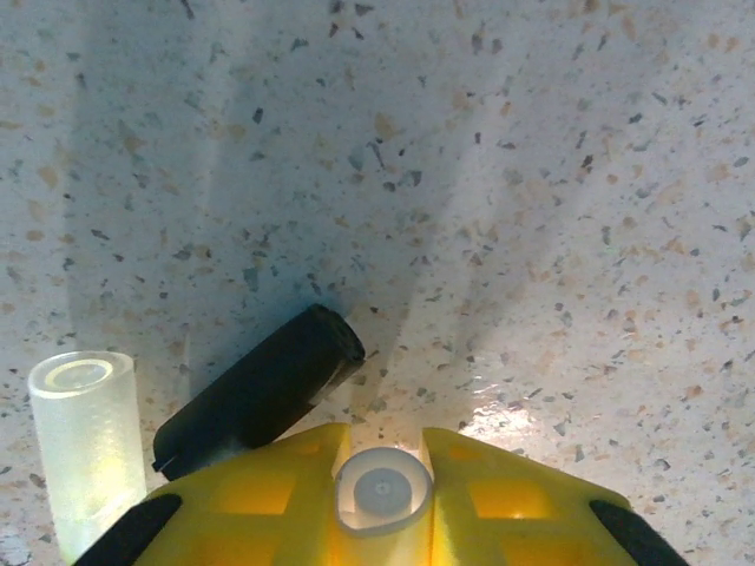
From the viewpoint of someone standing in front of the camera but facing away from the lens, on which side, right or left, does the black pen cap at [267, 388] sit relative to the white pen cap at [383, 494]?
left
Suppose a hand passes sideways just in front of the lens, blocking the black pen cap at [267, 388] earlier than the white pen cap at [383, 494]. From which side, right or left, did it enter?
left
